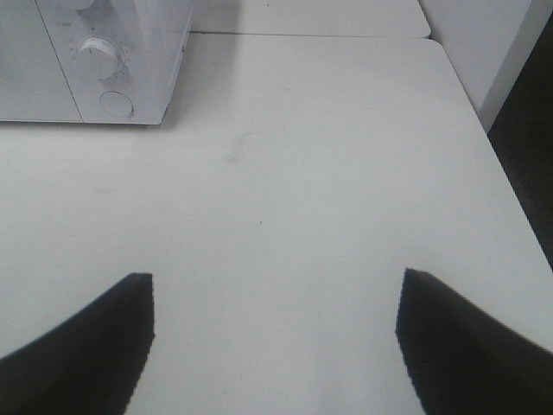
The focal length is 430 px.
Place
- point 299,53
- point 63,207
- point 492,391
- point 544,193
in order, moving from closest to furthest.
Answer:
point 492,391 → point 63,207 → point 299,53 → point 544,193

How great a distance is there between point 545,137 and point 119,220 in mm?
1657

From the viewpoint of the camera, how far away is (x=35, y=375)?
2.73 inches

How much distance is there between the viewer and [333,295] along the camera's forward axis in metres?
0.395

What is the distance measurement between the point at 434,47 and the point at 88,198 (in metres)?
0.555

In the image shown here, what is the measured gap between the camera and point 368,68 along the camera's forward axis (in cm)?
64.2

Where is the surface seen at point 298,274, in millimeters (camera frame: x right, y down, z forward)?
(21, 80, 408)

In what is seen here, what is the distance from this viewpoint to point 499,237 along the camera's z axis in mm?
446

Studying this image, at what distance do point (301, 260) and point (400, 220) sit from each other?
0.385 ft

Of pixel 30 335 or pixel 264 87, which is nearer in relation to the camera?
pixel 30 335

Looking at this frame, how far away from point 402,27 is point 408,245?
0.443 metres

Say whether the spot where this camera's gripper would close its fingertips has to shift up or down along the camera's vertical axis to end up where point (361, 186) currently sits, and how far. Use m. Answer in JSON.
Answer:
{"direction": "up", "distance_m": 0.036}

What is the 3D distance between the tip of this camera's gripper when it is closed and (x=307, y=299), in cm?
28.1

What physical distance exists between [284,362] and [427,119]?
0.370m

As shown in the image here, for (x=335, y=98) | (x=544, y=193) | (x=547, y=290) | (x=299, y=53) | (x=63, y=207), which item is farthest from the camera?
(x=544, y=193)

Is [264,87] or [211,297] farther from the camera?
[264,87]

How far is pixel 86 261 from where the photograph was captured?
414 millimetres

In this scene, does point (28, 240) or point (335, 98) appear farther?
point (335, 98)

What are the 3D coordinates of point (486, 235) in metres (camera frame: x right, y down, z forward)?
(0.216, 0.046, 0.447)

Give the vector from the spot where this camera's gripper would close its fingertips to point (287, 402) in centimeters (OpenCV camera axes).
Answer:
(0.8, 13.2, 21.5)

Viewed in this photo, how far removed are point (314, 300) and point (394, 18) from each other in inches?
21.61

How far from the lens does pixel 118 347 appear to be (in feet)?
0.311

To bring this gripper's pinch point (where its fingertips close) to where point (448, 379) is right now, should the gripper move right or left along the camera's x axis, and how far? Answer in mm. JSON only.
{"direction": "right", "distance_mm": 37}

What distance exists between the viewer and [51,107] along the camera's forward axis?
50.3 cm

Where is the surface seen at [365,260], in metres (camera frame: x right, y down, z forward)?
(0.086, 0.068, 0.421)

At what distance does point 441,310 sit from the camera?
0.095 meters

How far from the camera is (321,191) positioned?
47.8 cm
